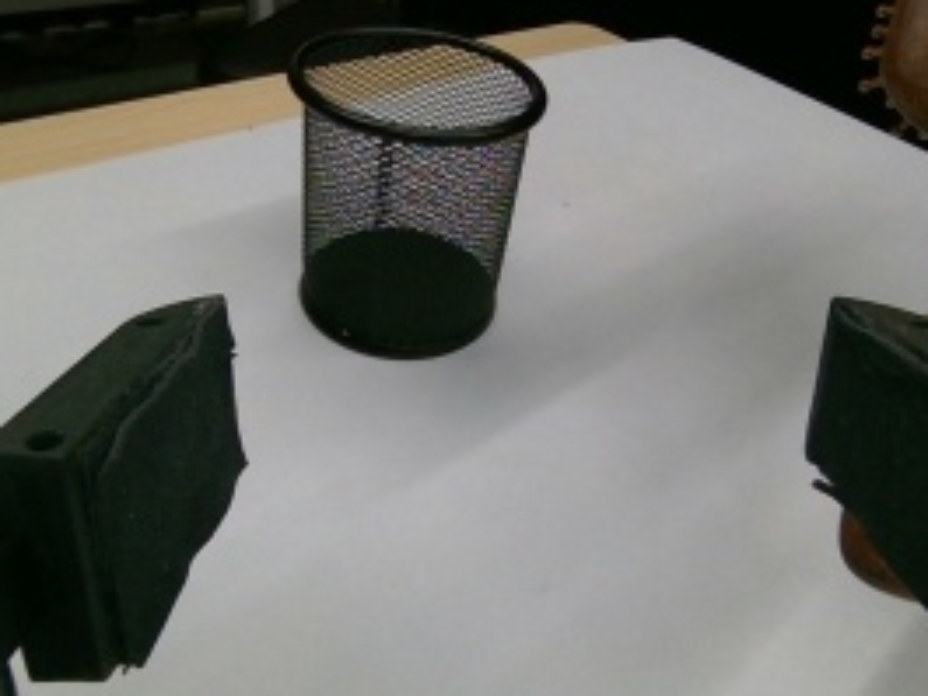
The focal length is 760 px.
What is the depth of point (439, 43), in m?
0.297
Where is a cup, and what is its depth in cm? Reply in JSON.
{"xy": [421, 103], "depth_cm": 30.3}
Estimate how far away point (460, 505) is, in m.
0.251
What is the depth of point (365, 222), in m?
0.262
